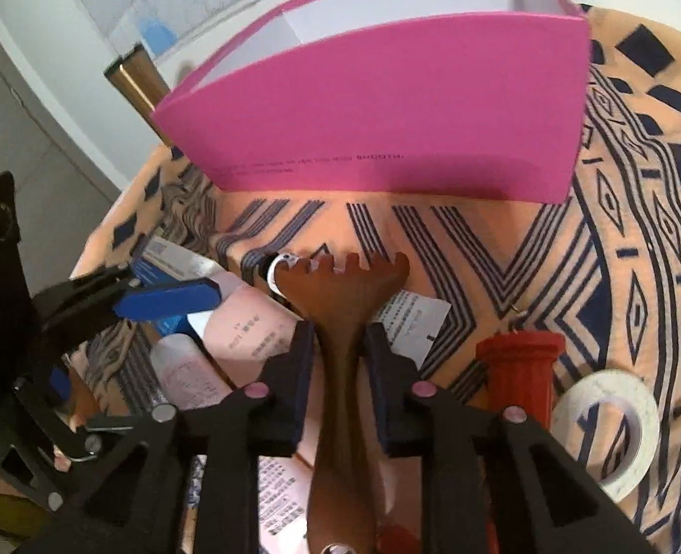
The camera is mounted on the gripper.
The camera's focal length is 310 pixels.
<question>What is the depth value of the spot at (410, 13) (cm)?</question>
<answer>Approx. 23.3 centimetres.</answer>
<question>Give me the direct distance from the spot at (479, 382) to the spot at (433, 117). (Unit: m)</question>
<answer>Approx. 0.118 metres.</answer>
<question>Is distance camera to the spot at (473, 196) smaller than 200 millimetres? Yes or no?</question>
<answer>Yes.</answer>
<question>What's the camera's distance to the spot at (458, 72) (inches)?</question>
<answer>Approx. 3.7 inches.</answer>
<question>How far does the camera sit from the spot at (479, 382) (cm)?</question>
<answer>Approx. 11.3 centimetres.</answer>
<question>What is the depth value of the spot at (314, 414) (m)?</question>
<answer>Approx. 0.111 metres.</answer>
